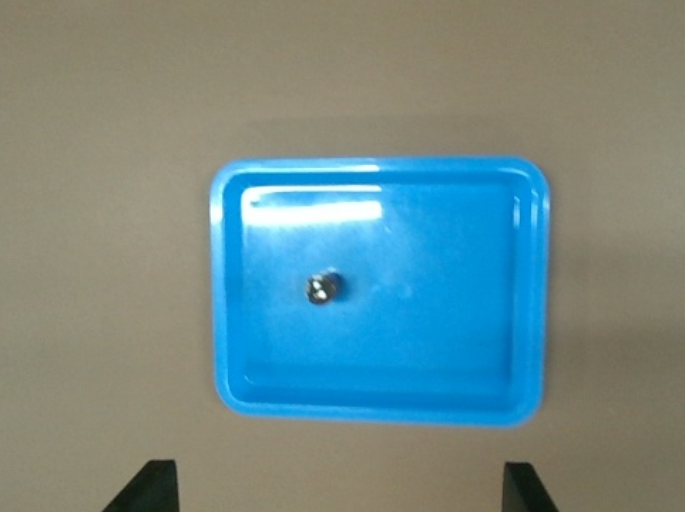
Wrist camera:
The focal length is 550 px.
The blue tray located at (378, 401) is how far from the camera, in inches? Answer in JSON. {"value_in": 22}
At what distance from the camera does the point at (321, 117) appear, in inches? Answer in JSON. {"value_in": 23}
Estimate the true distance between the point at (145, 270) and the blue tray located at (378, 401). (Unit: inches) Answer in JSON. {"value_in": 11}
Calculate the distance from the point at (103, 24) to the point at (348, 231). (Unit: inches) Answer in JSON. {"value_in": 13}
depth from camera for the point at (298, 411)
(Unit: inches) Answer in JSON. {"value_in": 22}
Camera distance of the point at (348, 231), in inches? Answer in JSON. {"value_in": 23}
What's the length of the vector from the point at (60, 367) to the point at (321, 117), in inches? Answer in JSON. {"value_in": 16}
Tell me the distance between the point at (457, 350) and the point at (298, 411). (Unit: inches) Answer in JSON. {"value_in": 7}
